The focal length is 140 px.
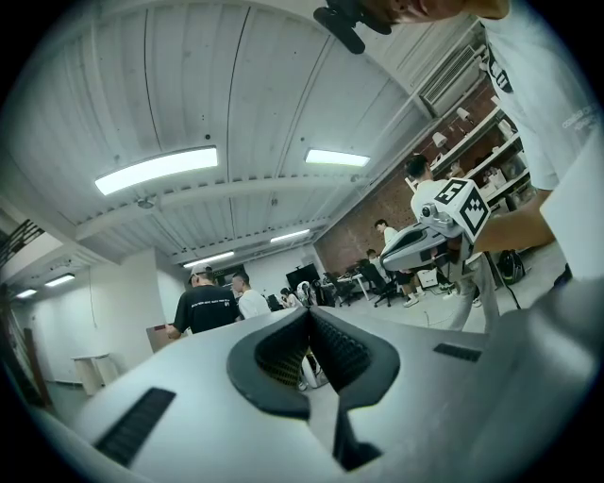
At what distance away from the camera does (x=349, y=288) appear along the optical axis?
4302 millimetres

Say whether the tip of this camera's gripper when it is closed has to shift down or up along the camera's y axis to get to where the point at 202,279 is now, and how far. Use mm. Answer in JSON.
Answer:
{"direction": "down", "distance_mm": 284}

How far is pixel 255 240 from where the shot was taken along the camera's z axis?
378.6 centimetres

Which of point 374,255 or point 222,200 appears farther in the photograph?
point 374,255

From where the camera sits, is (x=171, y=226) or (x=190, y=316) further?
(x=171, y=226)

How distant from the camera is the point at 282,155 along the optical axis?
181.9cm

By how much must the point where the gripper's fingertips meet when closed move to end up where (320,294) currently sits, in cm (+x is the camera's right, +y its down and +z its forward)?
(32.6, 105.9, 262.3)

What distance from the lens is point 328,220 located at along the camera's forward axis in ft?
16.052

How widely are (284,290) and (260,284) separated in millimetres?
1227

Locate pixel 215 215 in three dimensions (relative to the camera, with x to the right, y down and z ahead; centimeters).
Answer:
(-164.0, -44.7, 239.0)

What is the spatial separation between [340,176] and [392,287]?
2728 mm

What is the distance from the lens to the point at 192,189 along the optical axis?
1.587 metres

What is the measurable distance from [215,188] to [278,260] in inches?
132.22

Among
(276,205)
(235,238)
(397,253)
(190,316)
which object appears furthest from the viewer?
(235,238)

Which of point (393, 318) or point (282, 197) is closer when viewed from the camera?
point (393, 318)

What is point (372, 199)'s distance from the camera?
3465 millimetres

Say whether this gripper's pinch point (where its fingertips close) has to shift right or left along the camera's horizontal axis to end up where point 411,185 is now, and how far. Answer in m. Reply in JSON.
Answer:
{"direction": "right", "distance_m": 1.846}

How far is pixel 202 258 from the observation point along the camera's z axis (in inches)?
108.97

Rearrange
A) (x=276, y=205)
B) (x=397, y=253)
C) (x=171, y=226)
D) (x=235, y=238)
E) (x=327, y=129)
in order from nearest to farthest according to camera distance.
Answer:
1. (x=397, y=253)
2. (x=327, y=129)
3. (x=171, y=226)
4. (x=276, y=205)
5. (x=235, y=238)

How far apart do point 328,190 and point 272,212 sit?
1.426 meters

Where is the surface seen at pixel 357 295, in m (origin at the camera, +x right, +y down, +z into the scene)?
(1.788, 1.887, 4.416)

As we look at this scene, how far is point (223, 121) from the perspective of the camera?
1056mm

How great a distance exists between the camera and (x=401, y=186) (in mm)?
2740

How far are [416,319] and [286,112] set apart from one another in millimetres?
3232

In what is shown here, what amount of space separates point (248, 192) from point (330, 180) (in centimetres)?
161.6

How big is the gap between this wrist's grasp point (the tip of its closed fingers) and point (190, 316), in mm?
1125

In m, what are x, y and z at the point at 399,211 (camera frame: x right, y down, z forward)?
(2.239, -0.649, 2.930)
